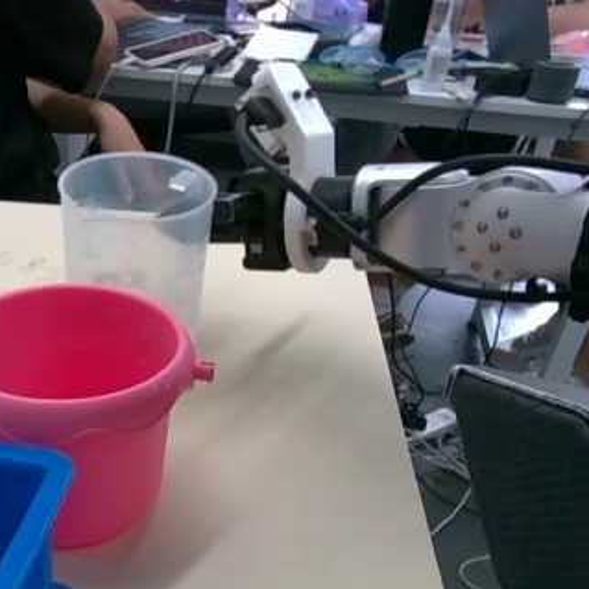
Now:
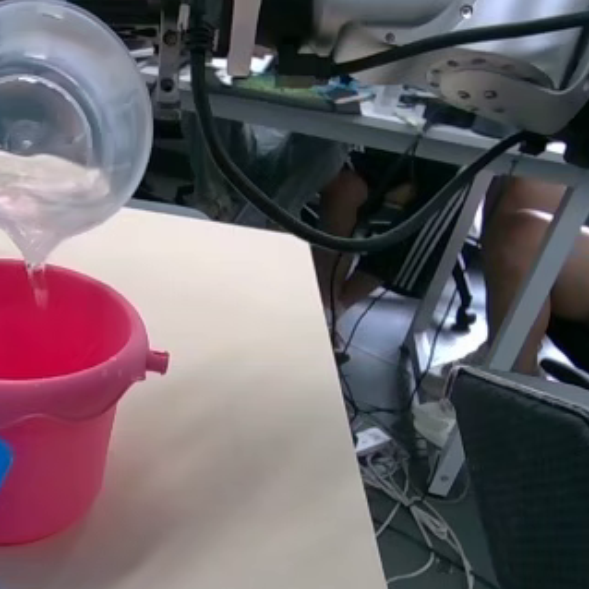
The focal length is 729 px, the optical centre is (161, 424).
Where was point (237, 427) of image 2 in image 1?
[289, 424]
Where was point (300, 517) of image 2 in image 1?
[352, 509]
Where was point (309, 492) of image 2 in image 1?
[360, 483]
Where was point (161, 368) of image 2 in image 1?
[208, 377]
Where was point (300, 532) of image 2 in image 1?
[352, 523]
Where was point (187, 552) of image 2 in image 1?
[244, 547]
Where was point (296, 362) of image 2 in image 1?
[345, 357]
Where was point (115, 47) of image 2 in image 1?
moved
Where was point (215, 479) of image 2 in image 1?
[269, 476]
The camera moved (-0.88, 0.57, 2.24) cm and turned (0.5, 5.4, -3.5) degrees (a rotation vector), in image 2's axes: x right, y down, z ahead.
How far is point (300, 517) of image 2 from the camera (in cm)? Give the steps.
Same point in image 1: (352, 509)
Lens distortion: small
Corrected for the turn = (352, 509) rotated by (-0.5, -5.4, 3.5) degrees = (275, 523)
Shift in x = 275 − 300 = -25 px
Pixels from centre = 275 − 161 = 114 px
Depth = (focal length × move right − pixels from centre × move ahead) / shift = (729 × (-0.88) − 114 × 2.24) / (-25) = (-641.52 − 255.36) / (-25) = -896.88 / (-25) = 35.9 cm
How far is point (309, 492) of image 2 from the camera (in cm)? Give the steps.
Same point in image 1: (360, 483)
Lens distortion: small
Corrected for the turn = (360, 483) rotated by (-0.5, -5.4, 3.5) degrees = (284, 498)
Shift in x = 284 − 309 = -25 px
Pixels from centre = 284 − 161 = 123 px
Depth = (focal length × move right − pixels from centre × move ahead) / shift = (729 × (-0.88) − 123 × 2.24) / (-25) = (-641.52 − 275.52) / (-25) = -917.04 / (-25) = 36.7 cm
